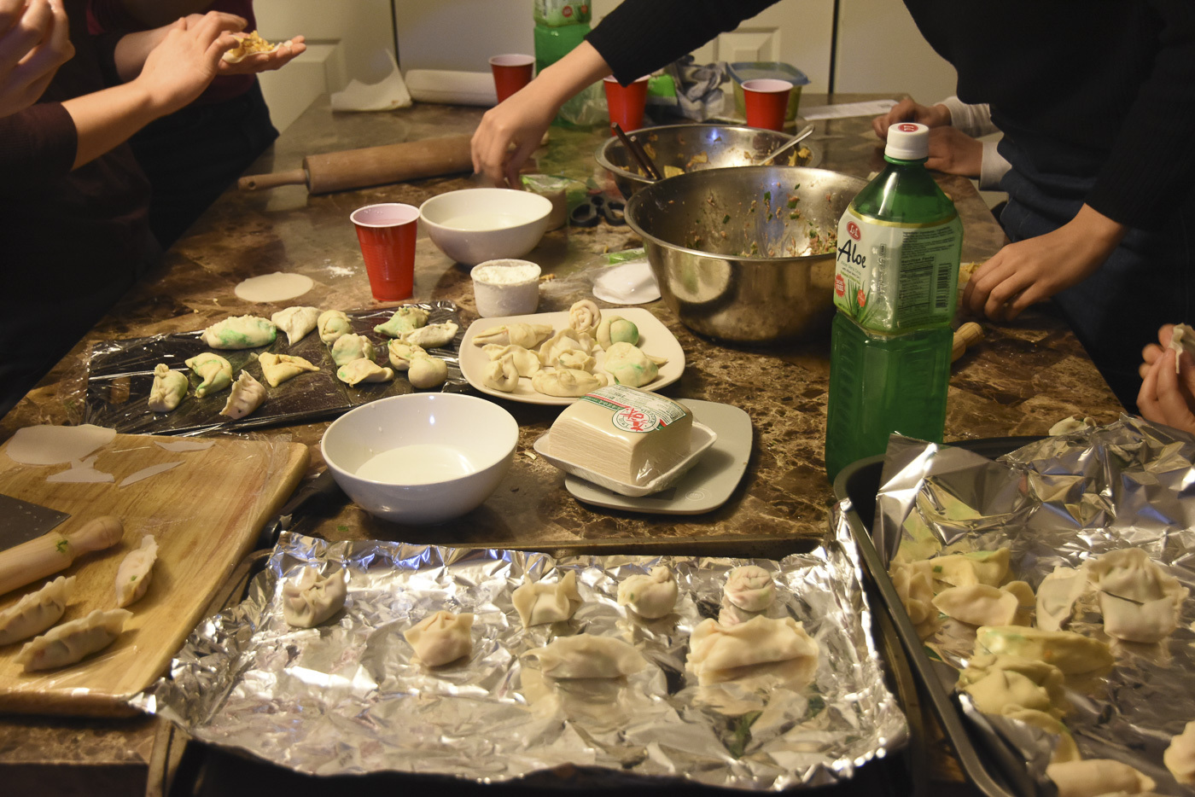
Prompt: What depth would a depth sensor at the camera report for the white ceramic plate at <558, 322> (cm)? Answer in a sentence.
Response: Measured from the camera, the white ceramic plate at <558, 322> is 122.3 cm away.

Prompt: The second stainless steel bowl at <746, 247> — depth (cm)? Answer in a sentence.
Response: Along the camera's viewing axis, the second stainless steel bowl at <746, 247> is 133.9 cm out.

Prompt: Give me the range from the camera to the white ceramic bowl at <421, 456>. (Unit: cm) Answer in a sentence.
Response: In this image, the depth of the white ceramic bowl at <421, 456> is roughly 100.4 cm.

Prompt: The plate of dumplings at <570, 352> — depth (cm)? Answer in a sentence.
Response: The scene depth at the plate of dumplings at <570, 352> is 114.9 cm.

